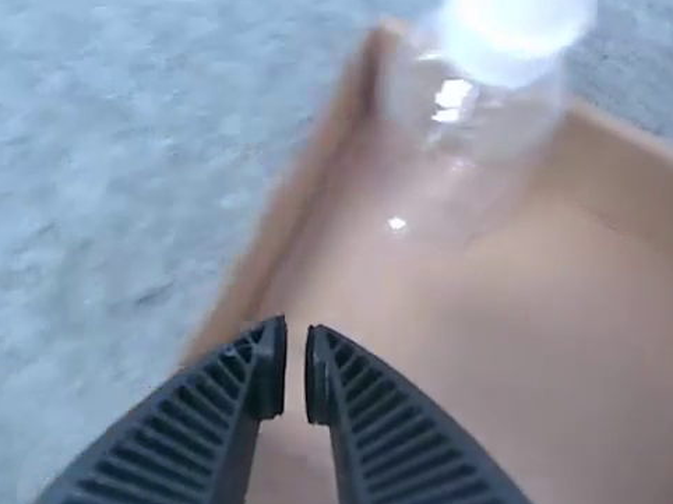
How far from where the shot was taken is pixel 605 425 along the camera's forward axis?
207 mm

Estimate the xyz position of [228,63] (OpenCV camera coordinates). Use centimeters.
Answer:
(-4.1, -7.2, 23.9)

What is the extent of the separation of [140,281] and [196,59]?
88 millimetres

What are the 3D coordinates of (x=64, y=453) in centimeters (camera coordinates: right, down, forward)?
(-8.5, 6.3, 20.1)

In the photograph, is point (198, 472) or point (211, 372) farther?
point (211, 372)

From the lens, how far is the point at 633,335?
8.43 inches

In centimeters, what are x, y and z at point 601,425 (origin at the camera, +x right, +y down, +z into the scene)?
(8.6, 5.6, 20.7)

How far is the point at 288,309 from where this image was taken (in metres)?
0.21

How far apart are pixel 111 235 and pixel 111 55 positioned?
72 mm

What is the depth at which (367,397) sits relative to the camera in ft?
0.35

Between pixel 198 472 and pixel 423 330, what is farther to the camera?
pixel 423 330

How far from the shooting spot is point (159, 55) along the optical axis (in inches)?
9.42

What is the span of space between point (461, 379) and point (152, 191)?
12.5 centimetres

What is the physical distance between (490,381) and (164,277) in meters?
0.12

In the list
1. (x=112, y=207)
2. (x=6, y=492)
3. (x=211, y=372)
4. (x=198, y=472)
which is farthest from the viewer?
(x=112, y=207)

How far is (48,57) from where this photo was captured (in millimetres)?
238

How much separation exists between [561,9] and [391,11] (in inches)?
6.02

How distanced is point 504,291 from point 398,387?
0.12 m

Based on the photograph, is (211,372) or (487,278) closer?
(211,372)

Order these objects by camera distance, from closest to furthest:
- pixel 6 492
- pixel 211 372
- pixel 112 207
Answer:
pixel 211 372
pixel 6 492
pixel 112 207

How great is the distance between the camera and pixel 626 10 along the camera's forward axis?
0.25 meters

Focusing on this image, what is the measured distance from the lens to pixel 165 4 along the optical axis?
0.24 m

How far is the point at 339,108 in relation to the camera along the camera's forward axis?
198 millimetres
